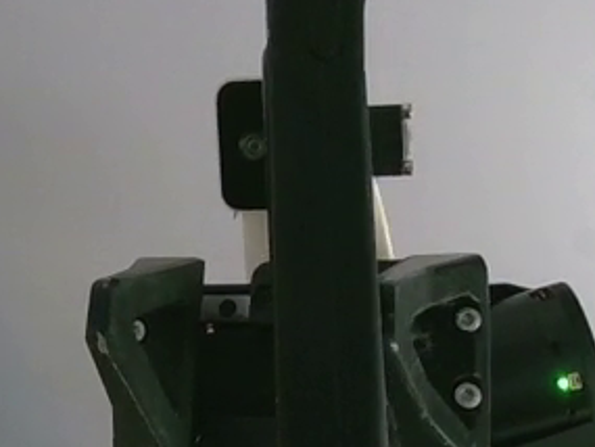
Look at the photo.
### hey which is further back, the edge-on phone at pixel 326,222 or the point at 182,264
The point at 182,264.

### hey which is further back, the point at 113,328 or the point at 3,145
The point at 3,145.

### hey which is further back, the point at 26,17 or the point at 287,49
The point at 26,17.

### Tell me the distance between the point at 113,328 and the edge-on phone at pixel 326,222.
4 inches.

